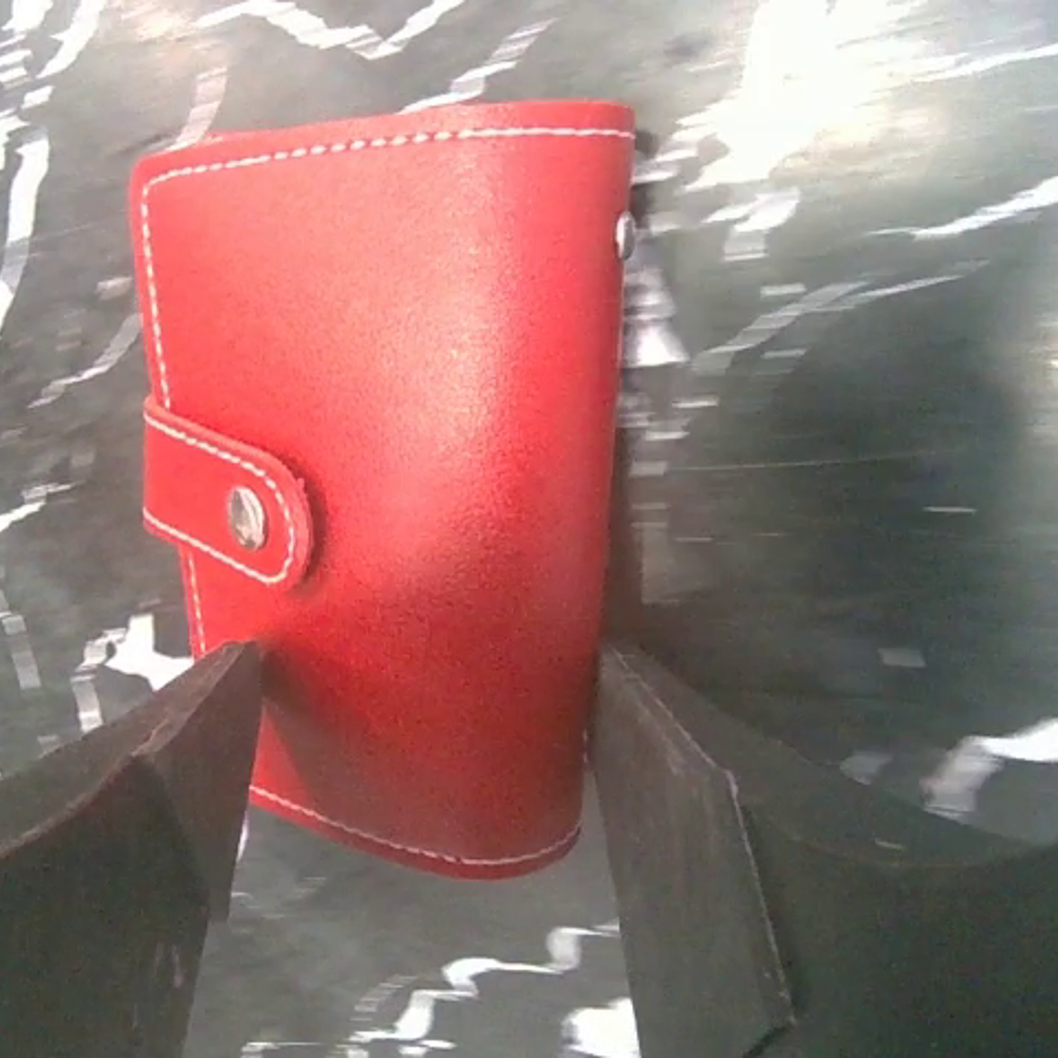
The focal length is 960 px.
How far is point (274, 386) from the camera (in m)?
0.135
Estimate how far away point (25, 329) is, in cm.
18.6
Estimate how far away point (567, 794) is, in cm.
14.4
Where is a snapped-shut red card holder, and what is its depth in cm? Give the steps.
Position in the image: (404, 441)
Edges: (382, 117), (382, 854)
Size in pixels = 854 - 117 = 737 px
Real size: about 10.6 cm
Depth = focal length * real size / size in pixels = 960 * 10.6 / 737 = 13.8 cm
